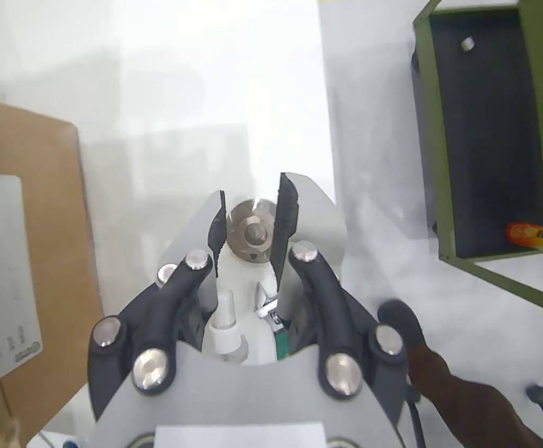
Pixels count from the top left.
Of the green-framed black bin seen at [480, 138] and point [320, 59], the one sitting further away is the green-framed black bin seen at [480, 138].
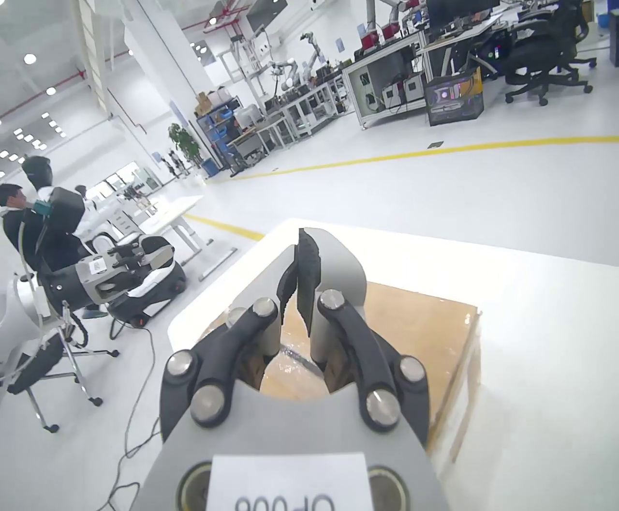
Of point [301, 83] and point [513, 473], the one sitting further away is point [301, 83].
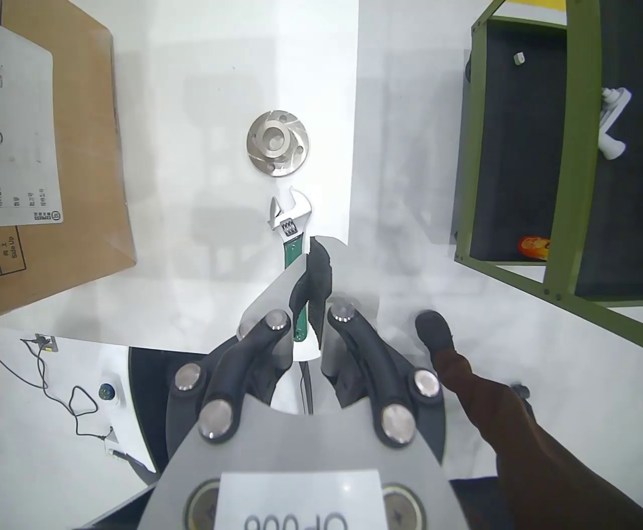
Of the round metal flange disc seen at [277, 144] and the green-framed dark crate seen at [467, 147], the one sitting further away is the green-framed dark crate.
